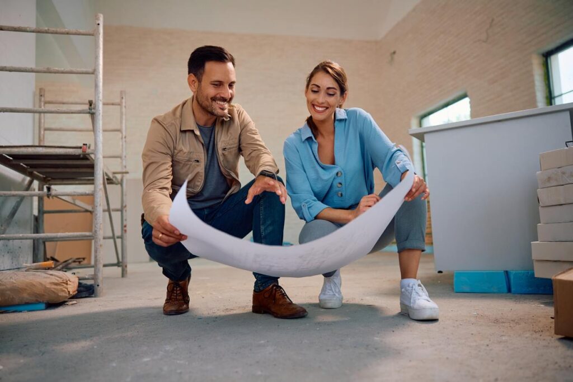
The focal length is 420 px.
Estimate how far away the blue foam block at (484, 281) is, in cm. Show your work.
Opposite edges: (453, 281), (508, 282)
Actual size: about 26.1 cm
Apparent size = sqrt((508 - 453)^2 + (282 - 281)^2) = 55 px
Depth = focal length * actual size / apparent size = 420 * 26.1 / 55 = 199.3 cm
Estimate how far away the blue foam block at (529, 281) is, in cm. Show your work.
Opposite edges: (508, 282), (552, 282)
Actual size: about 20.0 cm
Apparent size = 552 - 508 = 44 px
Depth = focal length * actual size / apparent size = 420 * 20.0 / 44 = 190.9 cm
